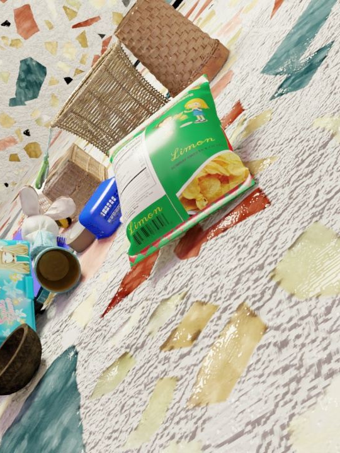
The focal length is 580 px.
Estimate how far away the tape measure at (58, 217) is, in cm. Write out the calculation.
Edges: (44, 213), (73, 213)
Physical size across the line of sight ≈ 7.3 cm
Size in the image = 73 − 44 = 29 px
Depth = focal length × physical size / size in the image = 580 × 7.3 / 29 = 146.0 cm
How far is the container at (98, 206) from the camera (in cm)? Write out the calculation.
Edges: (115, 177), (82, 225)
Physical size across the line of sight ≈ 11.0 cm
Size in the image = √((115 − 82)² + (225 − 177)²) = 58 px
Depth = focal length × physical size / size in the image = 580 × 11.0 / 58 = 110.0 cm
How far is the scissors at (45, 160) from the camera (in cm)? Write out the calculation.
Edges: (52, 127), (36, 189)
Physical size across the line of sight ≈ 14.5 cm
Size in the image = √((52 − 36)² + (189 − 127)²) = 64 px
Depth = focal length × physical size / size in the image = 580 × 14.5 / 64 = 131.4 cm
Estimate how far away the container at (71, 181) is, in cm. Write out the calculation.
Edges: (88, 154), (51, 201)
Physical size across the line of sight ≈ 14.6 cm
Size in the image = √((88 − 51)² + (201 − 154)²) = 60 px
Depth = focal length × physical size / size in the image = 580 × 14.6 / 60 = 141.1 cm
